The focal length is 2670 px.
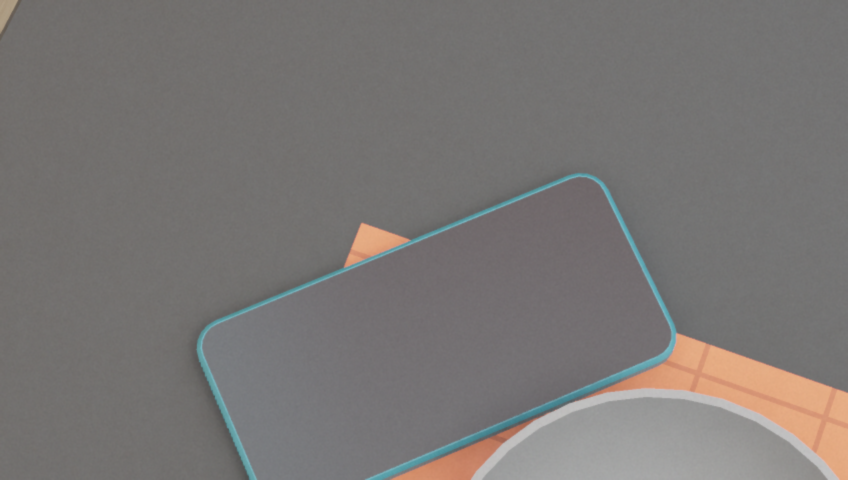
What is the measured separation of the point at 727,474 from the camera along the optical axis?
0.91 m

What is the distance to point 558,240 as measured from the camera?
0.96 metres

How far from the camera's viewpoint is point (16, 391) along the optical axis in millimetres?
950

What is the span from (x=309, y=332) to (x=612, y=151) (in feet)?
0.43

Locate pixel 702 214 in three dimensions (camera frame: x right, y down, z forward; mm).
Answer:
(101, -9, 973)

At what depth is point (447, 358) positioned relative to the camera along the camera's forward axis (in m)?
0.94

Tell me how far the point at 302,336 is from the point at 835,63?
0.22 metres

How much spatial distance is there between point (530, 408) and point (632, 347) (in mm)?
43

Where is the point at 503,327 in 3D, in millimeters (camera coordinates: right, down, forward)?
(28, 31, 949)

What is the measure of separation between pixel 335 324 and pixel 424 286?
0.04 meters

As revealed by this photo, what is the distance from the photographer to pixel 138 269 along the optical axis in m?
0.96

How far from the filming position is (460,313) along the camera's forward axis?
95.1 centimetres

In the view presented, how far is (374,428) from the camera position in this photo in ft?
3.07

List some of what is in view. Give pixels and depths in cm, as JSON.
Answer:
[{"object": "phone", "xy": [439, 340], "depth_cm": 94.7}]

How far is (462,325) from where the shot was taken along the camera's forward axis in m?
0.95
